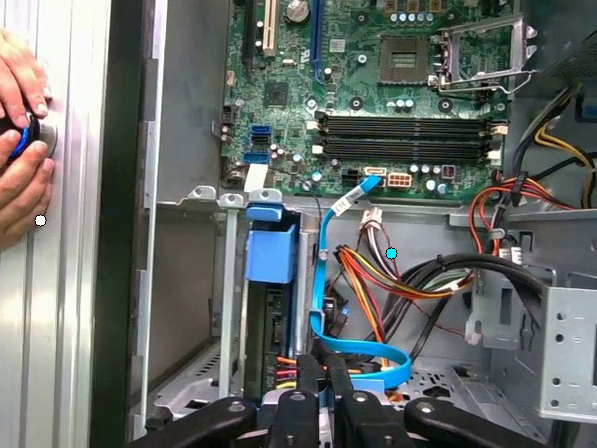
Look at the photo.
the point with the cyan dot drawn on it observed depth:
0.323 m
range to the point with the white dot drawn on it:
0.388 m
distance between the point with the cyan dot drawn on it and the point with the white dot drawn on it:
0.363 m
